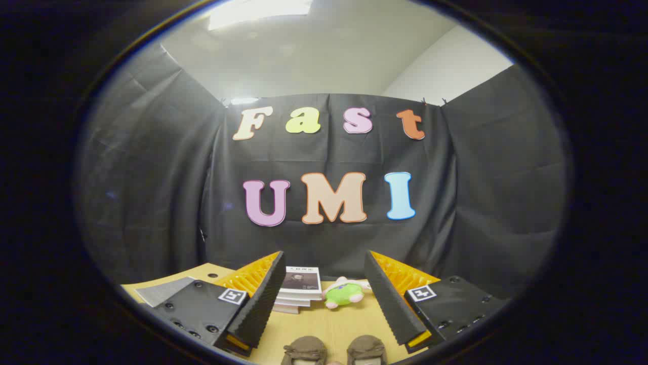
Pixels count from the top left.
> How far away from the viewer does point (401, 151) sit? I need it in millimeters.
Estimated at 983mm.
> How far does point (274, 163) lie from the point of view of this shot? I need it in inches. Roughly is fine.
Its depth is about 40in.
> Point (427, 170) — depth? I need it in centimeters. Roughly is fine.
I'd say 94cm.
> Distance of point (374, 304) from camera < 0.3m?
no
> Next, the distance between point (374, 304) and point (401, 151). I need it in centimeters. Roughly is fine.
About 98cm.
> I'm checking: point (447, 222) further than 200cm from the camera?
no
